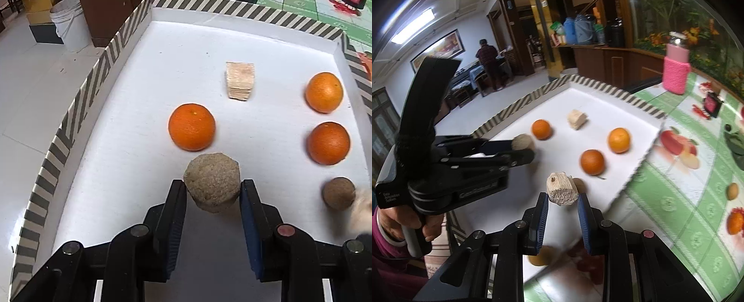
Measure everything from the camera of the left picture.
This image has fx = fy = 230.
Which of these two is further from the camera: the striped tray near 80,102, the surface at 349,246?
The striped tray near 80,102.
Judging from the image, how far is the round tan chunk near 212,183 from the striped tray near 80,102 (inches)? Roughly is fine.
About 4 inches.
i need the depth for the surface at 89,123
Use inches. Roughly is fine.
About 6 inches.
